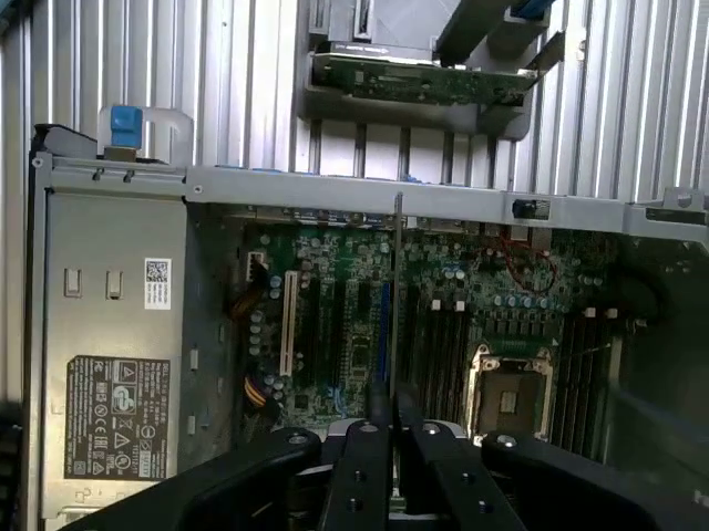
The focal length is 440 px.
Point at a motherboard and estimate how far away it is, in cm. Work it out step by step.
Location: (491, 292)
Edges: (247, 329), (562, 329)
Apparent span = 562 - 247 = 315 px
Physical span ~ 27.5 cm
Depth = focal length * physical span / apparent span = 440 * 27.5 / 315 = 38.4 cm
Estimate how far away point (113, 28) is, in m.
0.360
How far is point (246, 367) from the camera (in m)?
0.368
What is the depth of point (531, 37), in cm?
36.1
